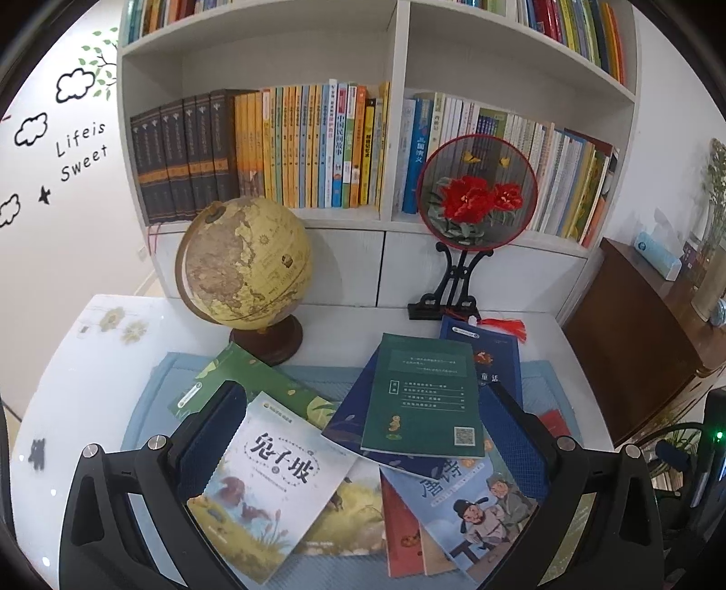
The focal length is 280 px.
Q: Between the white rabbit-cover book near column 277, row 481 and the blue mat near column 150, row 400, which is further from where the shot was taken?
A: blue mat
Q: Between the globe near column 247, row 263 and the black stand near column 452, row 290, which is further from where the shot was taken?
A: black stand
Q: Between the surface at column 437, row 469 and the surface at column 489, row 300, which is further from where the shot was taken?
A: surface at column 489, row 300
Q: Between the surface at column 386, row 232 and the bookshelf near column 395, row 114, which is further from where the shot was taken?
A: surface at column 386, row 232
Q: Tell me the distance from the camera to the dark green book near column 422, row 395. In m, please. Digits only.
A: 0.387
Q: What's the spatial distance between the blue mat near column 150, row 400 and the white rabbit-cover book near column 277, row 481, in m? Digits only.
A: 0.267
